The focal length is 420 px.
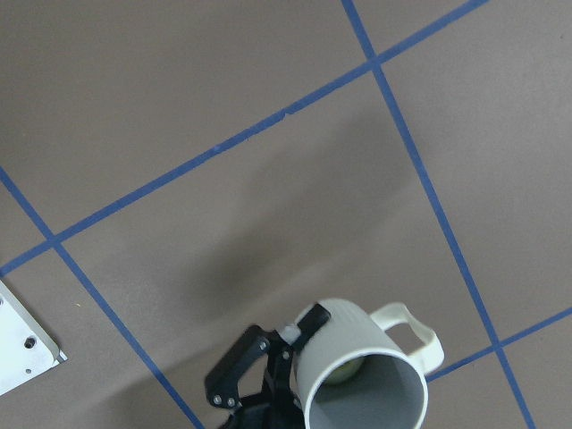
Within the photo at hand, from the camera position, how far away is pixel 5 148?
427 mm

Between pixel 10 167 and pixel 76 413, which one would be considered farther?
pixel 76 413

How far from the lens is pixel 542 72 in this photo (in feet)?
1.438

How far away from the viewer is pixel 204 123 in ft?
1.420

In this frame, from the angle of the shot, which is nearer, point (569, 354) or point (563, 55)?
point (563, 55)

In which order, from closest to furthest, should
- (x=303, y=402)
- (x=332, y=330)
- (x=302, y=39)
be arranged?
(x=303, y=402) → (x=332, y=330) → (x=302, y=39)

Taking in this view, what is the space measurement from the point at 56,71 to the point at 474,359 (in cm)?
59.4

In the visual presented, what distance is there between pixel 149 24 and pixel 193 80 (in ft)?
0.212

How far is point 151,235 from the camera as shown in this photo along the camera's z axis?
0.466m

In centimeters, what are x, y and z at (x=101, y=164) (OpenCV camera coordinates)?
(-19.5, -5.6, 43.8)

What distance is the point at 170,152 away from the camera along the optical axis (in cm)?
43.9

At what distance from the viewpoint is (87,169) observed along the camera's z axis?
439 mm

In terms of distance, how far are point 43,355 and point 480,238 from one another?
0.534 metres

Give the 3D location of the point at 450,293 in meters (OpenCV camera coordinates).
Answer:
(0.202, 0.095, 0.513)

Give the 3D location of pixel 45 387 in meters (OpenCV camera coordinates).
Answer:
(-0.302, 0.213, 0.517)

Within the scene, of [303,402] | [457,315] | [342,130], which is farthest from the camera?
[457,315]

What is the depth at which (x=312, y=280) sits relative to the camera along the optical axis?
496 millimetres

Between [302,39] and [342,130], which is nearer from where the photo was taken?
[302,39]

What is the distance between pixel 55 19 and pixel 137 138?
130mm

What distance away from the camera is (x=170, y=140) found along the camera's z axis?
1.429 ft

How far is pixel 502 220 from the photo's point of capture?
488mm

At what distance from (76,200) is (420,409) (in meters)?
0.389

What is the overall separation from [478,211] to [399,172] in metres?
0.108
